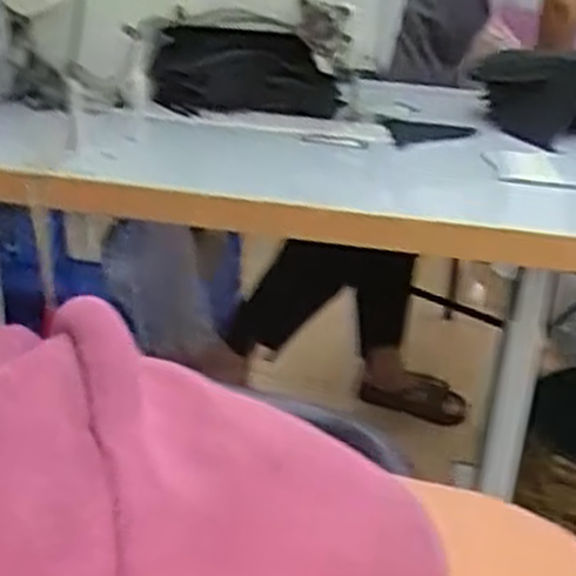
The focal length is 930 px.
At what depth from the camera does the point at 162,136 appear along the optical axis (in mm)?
1156

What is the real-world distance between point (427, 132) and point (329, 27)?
6.58 inches

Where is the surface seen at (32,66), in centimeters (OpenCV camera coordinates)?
(-30.4, -26.4, 115.6)

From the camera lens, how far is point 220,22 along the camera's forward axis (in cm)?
114.8

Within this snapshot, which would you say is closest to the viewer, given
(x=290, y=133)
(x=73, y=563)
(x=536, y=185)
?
(x=73, y=563)

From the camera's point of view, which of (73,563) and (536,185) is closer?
(73,563)

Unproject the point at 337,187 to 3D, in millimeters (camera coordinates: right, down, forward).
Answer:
(62, -121, 1138)

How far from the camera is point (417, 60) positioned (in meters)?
1.47

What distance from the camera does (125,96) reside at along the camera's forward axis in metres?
1.18

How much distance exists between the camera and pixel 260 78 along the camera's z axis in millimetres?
1176

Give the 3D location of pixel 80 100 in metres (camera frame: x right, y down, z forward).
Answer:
(-0.240, -0.217, 1.119)

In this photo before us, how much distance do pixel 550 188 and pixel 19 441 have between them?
92.2cm

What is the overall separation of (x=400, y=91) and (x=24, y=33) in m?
0.48

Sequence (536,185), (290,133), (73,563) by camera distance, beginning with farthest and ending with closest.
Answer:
(290,133) → (536,185) → (73,563)

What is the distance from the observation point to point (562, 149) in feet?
3.58

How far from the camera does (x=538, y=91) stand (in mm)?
1140

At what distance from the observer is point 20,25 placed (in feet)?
3.71

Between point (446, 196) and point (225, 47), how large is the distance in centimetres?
32.8

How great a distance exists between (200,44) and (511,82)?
1.259ft

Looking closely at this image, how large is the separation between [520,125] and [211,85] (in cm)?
39.3

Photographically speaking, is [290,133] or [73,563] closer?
[73,563]

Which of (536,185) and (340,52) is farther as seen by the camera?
(340,52)

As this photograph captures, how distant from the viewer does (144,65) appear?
1.18 m
